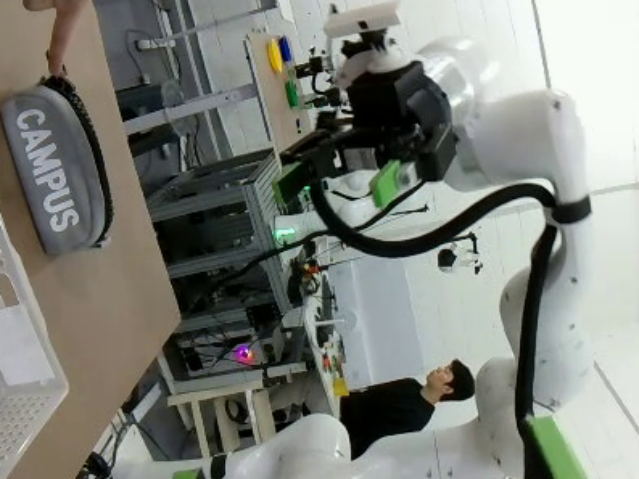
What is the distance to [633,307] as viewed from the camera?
14.022 ft

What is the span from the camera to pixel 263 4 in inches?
138.73

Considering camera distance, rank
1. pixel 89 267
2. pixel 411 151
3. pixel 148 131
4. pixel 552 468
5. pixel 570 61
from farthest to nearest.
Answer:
pixel 570 61
pixel 148 131
pixel 89 267
pixel 411 151
pixel 552 468

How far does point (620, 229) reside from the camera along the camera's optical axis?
411.8 cm

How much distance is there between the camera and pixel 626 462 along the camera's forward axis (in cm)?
299.4

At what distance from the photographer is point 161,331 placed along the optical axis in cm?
93.6

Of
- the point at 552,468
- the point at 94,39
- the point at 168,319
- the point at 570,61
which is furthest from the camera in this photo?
the point at 570,61

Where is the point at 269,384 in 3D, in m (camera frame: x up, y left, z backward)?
(-0.645, 0.226, -2.545)

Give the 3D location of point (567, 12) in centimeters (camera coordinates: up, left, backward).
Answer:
(165.8, -173.3, -370.5)

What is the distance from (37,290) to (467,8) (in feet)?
12.763

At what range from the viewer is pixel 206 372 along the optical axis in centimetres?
261.9

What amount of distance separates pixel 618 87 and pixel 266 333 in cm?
313.1

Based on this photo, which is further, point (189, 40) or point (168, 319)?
point (189, 40)

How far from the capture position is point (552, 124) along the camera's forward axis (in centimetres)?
54.7

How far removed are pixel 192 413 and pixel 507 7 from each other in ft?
10.992

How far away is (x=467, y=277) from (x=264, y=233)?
7.460 ft

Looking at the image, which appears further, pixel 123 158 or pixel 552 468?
pixel 123 158

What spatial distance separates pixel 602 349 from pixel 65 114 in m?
4.477

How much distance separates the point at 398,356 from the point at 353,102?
2172 millimetres

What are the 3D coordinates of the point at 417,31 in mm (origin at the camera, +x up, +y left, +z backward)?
(1494, -681, -3956)

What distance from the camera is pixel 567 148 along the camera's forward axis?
55.0cm

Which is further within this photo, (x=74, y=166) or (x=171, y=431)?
(x=171, y=431)

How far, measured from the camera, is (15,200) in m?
0.613
